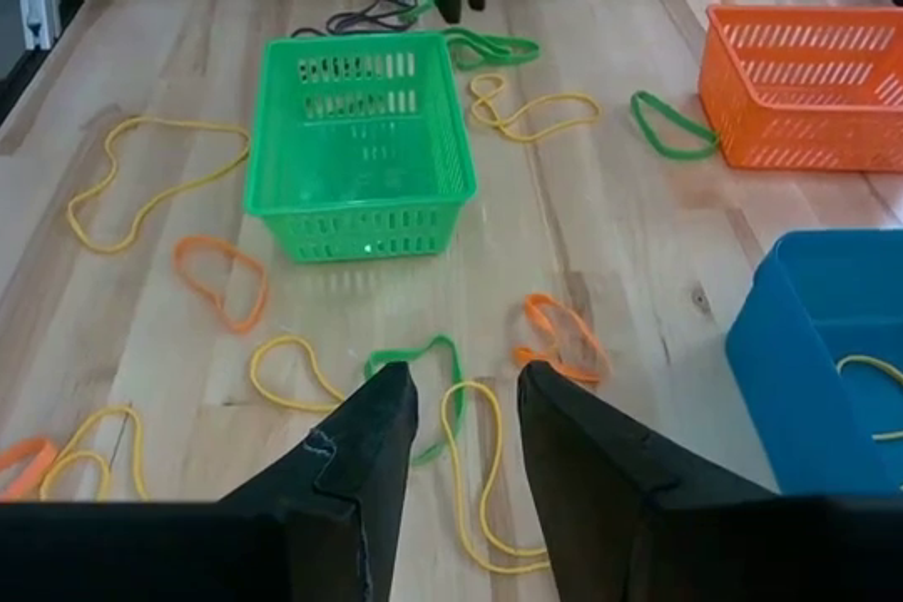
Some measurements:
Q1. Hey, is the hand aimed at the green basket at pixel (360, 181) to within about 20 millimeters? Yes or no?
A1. No.

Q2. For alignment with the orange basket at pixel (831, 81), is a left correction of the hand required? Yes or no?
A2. No.

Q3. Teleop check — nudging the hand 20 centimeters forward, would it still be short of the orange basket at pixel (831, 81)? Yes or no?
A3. Yes.

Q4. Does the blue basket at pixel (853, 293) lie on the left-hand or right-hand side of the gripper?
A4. I'm going with right.

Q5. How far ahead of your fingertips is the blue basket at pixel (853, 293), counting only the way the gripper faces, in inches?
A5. Around 6.1 inches to go.

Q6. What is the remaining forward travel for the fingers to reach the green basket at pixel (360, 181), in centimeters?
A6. Roughly 25.4 centimeters.

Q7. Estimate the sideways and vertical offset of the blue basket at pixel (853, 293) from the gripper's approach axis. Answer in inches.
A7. It's 8.0 inches right and 1.4 inches down in the gripper's frame.

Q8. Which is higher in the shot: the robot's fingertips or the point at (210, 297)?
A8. The point at (210, 297) is higher in the shot.

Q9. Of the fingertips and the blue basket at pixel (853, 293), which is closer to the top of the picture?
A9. The blue basket at pixel (853, 293) is nearer the top of the picture than the fingertips.

